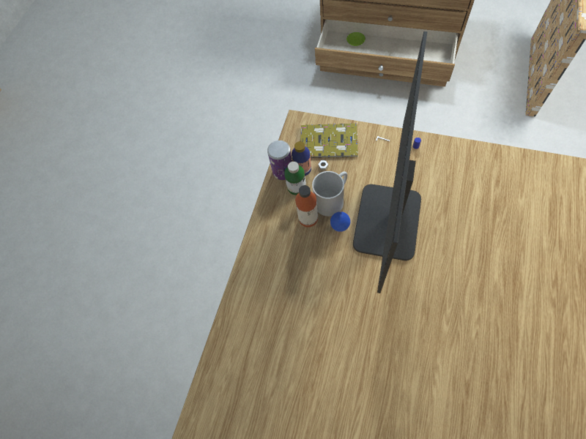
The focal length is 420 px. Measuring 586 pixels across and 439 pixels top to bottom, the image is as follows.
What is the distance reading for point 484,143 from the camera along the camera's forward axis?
50.81 inches

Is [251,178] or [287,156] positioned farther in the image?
[251,178]

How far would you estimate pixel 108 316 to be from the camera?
208.5 cm

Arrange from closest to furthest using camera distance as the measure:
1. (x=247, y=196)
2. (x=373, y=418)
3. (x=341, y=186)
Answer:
(x=373, y=418)
(x=341, y=186)
(x=247, y=196)

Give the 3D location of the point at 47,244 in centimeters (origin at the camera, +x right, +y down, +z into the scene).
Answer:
(-132.9, 13.7, 229.1)

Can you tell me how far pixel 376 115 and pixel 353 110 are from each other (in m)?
0.14

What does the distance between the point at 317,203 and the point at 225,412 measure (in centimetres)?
58.8

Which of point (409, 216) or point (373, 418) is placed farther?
point (409, 216)

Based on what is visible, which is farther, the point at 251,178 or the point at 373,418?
the point at 251,178

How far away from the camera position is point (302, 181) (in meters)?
1.22

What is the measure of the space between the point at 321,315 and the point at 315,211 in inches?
11.05

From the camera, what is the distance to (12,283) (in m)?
2.21

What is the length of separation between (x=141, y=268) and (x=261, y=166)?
0.84m

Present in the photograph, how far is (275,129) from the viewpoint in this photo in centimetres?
248.7

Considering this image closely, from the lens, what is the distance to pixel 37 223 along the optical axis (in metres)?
2.36

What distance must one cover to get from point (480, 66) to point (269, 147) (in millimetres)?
1933

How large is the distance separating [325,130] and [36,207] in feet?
6.21

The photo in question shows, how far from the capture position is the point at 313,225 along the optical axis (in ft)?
4.01

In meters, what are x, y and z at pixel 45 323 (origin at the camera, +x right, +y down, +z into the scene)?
(-1.228, 0.518, 2.098)

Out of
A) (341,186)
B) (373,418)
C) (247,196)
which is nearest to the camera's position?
(373,418)

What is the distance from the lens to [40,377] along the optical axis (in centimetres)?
198.5

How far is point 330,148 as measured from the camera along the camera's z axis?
1.32m

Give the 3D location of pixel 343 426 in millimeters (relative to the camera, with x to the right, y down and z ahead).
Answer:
(120, 488, 993)
